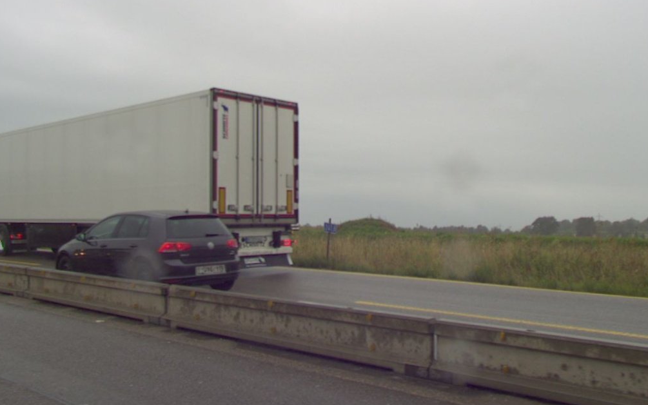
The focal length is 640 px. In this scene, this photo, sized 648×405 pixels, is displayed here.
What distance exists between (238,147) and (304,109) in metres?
1.66

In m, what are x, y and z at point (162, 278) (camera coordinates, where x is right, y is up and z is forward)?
(-2.46, -1.13, 9.91)

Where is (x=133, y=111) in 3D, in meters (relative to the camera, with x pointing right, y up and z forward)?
(-4.72, 2.20, 16.02)

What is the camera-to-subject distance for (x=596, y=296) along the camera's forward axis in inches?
435

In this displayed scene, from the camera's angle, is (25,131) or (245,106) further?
(25,131)

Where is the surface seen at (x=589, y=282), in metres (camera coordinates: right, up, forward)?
(5.86, -1.72, 14.14)

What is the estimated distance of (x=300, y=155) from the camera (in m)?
13.6

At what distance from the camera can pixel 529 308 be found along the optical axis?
948cm

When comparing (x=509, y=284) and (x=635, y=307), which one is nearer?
(x=635, y=307)

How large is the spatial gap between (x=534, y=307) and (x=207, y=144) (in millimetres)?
7669

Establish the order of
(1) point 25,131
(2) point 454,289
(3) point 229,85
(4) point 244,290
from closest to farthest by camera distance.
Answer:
(4) point 244,290, (2) point 454,289, (3) point 229,85, (1) point 25,131

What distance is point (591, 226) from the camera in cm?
2419

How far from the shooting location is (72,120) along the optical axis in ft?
58.7

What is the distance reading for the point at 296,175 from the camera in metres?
13.5

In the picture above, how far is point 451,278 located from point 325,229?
3.00 metres

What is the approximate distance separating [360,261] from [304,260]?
27.1 feet

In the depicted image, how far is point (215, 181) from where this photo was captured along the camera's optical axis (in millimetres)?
13785

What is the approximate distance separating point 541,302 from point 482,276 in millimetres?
4090

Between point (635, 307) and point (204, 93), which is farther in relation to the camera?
point (204, 93)

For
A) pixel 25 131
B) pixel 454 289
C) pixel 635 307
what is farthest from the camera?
pixel 25 131

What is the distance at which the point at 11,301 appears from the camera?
1076 cm

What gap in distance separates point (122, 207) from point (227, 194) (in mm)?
4146

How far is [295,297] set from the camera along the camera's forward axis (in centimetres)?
989
